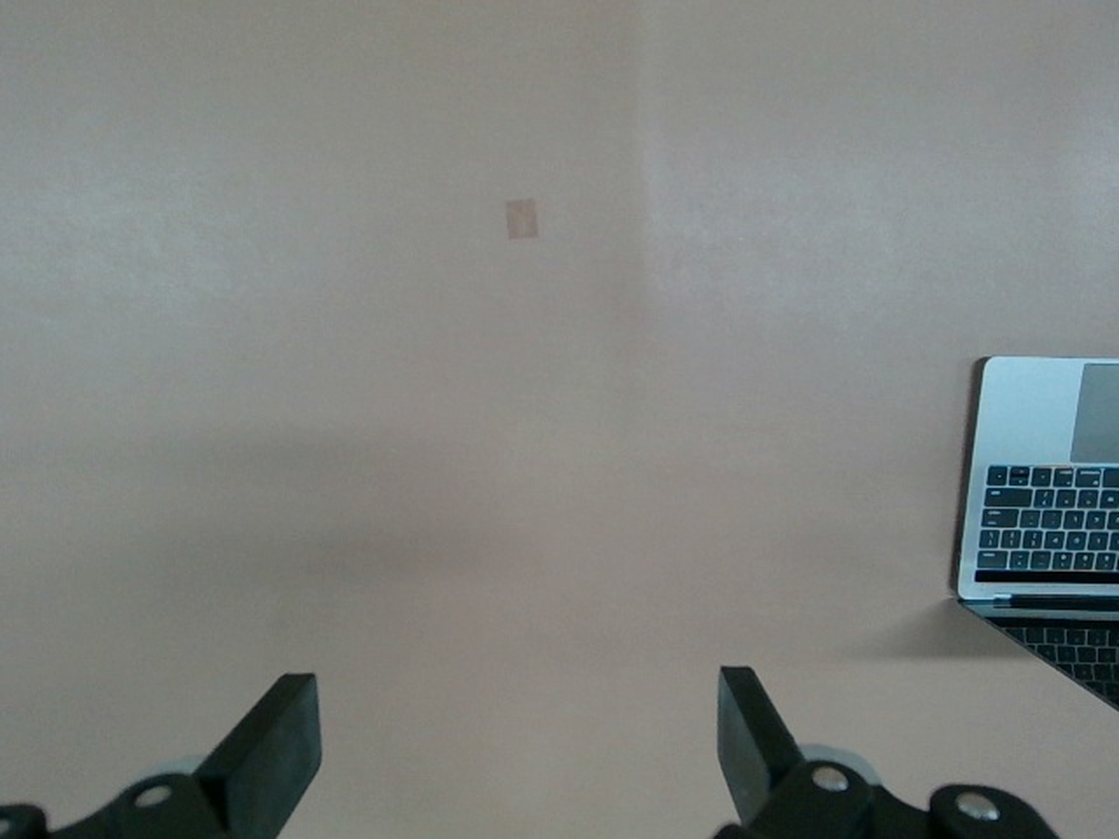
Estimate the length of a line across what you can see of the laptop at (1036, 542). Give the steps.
Actual size ~ 23.5 cm
Opposite edges: (1036, 359), (1036, 652)
Apparent size = 652 - 359 = 293 px
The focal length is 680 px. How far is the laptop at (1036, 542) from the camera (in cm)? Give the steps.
Depth = focal length * actual size / apparent size = 680 * 23.5 / 293 = 54.5 cm
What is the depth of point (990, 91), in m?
0.524
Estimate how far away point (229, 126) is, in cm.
52.2
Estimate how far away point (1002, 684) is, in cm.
60.1
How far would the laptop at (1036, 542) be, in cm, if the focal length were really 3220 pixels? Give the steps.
Depth = focal length * actual size / apparent size = 3220 * 23.5 / 293 = 258.3 cm
